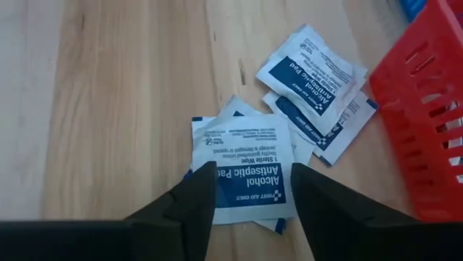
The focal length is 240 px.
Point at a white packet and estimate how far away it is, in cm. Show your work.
Pixel: (306, 73)
Opposite edges: (277, 49), (348, 104)
Size in pixels = √((348 − 277)² + (104 − 49)²) = 90 px
Physical size ≈ 4.9 cm
Distance from the camera = focal length × physical size ÷ size in pixels = 240 × 4.9 ÷ 90 = 13.1 cm
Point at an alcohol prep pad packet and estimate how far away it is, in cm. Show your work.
Pixel: (244, 141)
Opposite edges: (239, 117), (246, 220)
Size in pixels = √((246 − 239)² + (220 − 117)²) = 103 px
Physical size ≈ 4.7 cm
Distance from the camera = focal length × physical size ÷ size in pixels = 240 × 4.7 ÷ 103 = 11.0 cm
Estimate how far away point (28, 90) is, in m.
0.10
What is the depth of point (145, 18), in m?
0.12
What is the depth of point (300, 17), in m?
0.14
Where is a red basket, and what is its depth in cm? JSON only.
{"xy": [417, 76], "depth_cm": 10.7}
